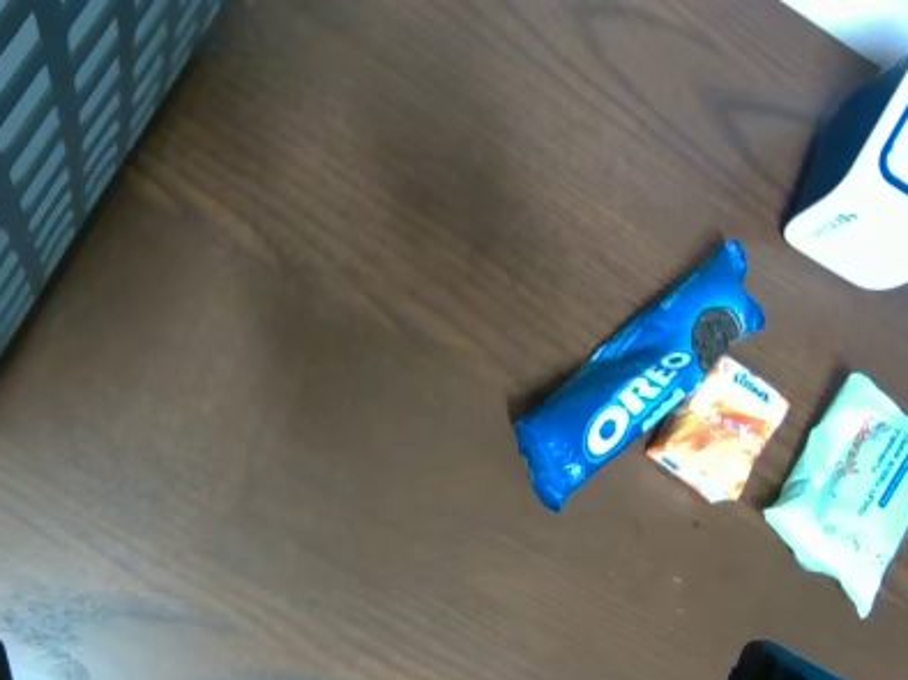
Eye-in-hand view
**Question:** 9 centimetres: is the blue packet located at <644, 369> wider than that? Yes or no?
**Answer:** no

